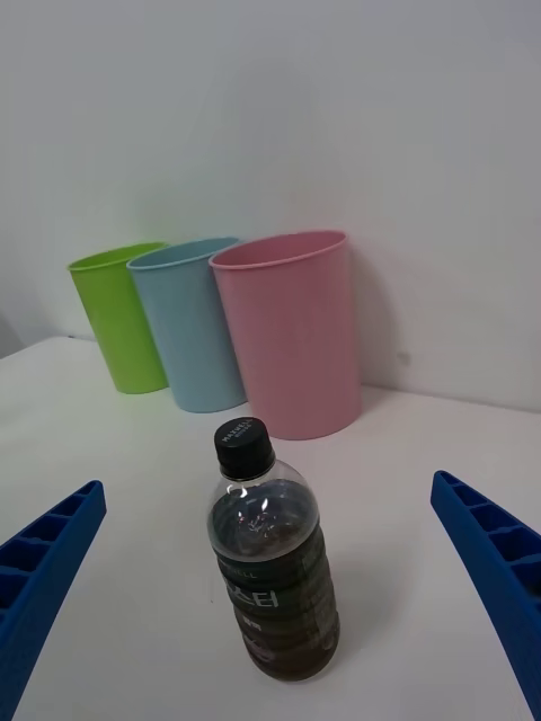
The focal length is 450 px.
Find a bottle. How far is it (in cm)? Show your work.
Position in the image: (267, 539)
Edges: (217, 559), (322, 538)
Size in the image = sqrt((322 - 217)**2 + (559 - 538)**2) = 107 px
Actual size ~ 6.4 cm
Distance = focal length * actual size / size in the image = 450 * 6.4 / 107 = 26.9 cm
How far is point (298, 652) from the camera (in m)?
0.28
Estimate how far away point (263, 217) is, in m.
0.62
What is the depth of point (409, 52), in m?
0.43
